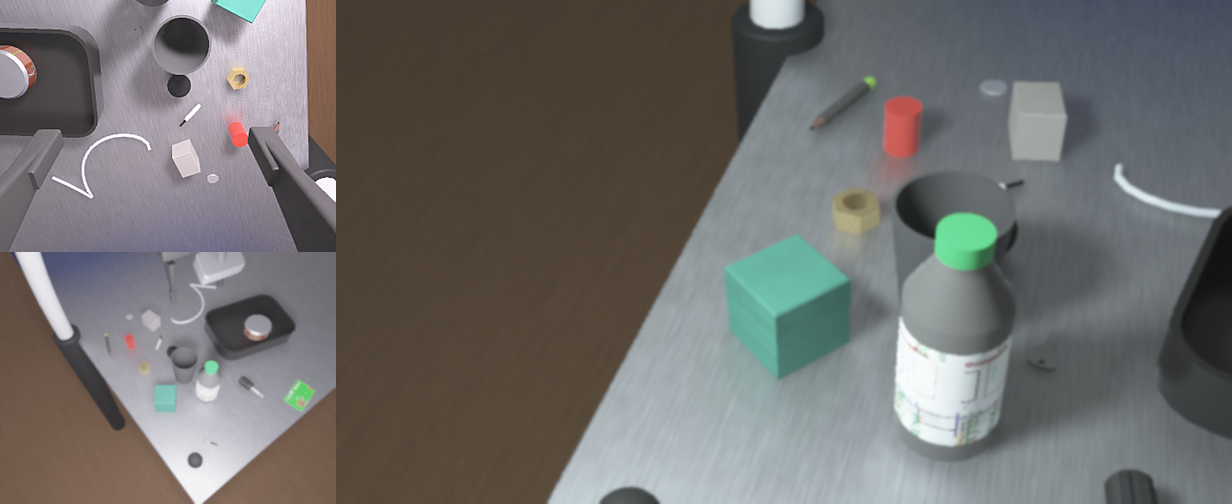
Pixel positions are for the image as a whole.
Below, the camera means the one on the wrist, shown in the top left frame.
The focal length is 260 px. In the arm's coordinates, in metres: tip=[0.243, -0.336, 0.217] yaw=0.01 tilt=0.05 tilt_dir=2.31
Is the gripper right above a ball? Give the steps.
Ball: pixel (179, 86)
Where the gripper would land: (168, 27)
Error right in the picture ≈ 0.019 m
Error up in the picture ≈ -0.085 m
Picture right, in the arm's axes = (cos(yaw), sin(yaw)) = (cos(0.01), sin(0.01)) = (1.000, 0.010)
Picture up, in the arm's axes = (-sin(yaw), cos(yaw)) = (-0.010, 1.000)
Move = error right × picture right + error up × picture up = 0.019 × (1.000, 0.010) + (-0.085) × (-0.010, 1.000) = (0.020, -0.085) m
Goal = tip + move = (0.243, -0.336) + (0.020, -0.085) = (0.263, -0.421) m
Distance to move = √(0.020² + (-0.085)²) = 0.087 m
Lined up (within 0.02 m)? 0.087 ≥ 0.02, so no
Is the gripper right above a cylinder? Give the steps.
Cylinder: pixel (238, 134)
Where the gripper would land: (168, 27)
Error right in the picture ≈ 0.122 m
Error up in the picture ≈ -0.175 m
Picture right, in the arm's axes = (cos(yaw), sin(yaw)) = (cos(0.01), sin(0.01)) = (1.000, 0.010)
Picture up, in the arm's axes = (-sin(yaw), cos(yaw)) = (-0.010, 1.000)
Move = error right × picture right + error up × picture up = 0.122 × (1.000, 0.010) + (-0.175) × (-0.010, 1.000) = (0.124, -0.174) m
Goal = tip + move = (0.243, -0.336) + (0.124, -0.174) = (0.367, -0.510) m
Distance to move = √(0.124² + (-0.174)²) = 0.214 m
Lined up (within 0.02 m)? 0.214 ≥ 0.02, so no
